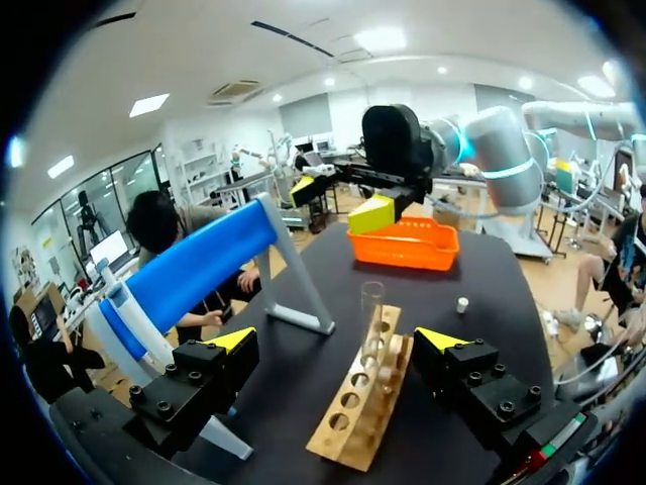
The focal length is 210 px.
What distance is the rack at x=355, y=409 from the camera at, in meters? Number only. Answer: 0.190
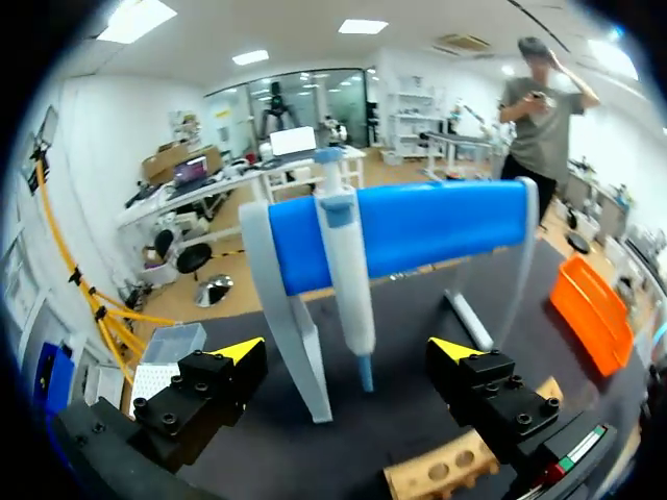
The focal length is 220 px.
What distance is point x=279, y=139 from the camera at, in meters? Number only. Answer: 1.570
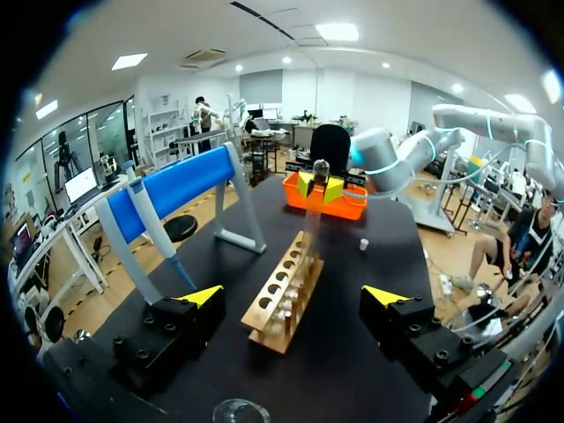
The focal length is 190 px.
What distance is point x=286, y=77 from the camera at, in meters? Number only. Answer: 4.354
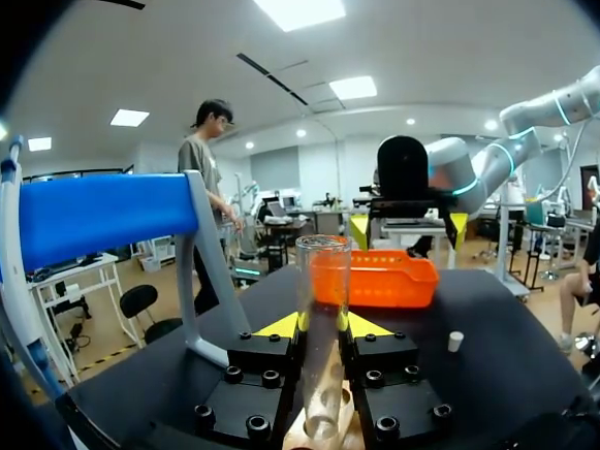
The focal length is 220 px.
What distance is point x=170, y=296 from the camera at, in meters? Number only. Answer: 2.279
